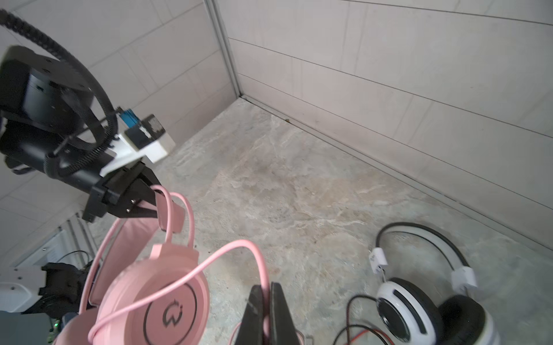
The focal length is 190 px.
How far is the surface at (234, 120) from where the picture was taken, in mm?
approx. 768 mm
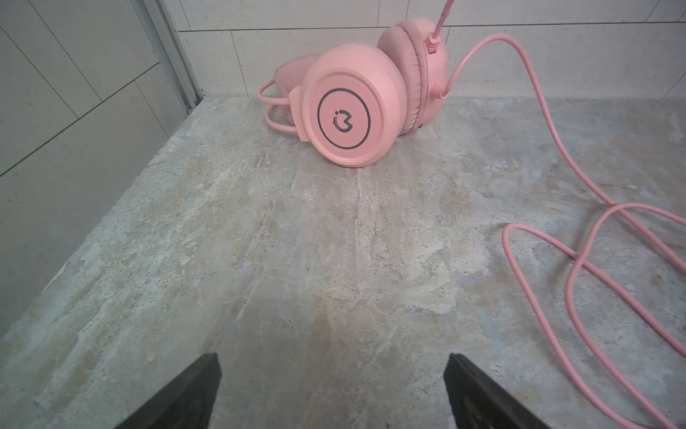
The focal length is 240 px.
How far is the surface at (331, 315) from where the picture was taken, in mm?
approx. 168 mm
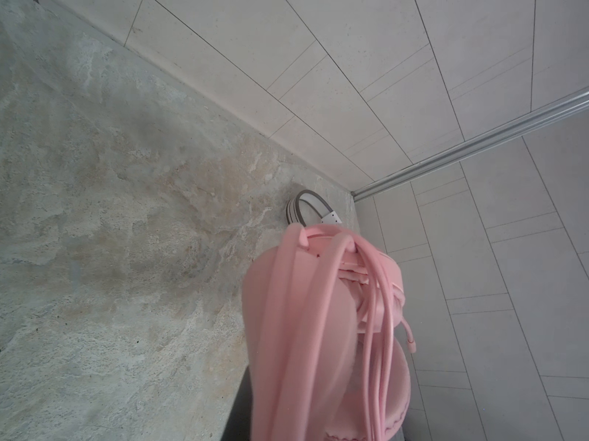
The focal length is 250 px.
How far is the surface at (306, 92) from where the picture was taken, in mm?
approx. 537 mm
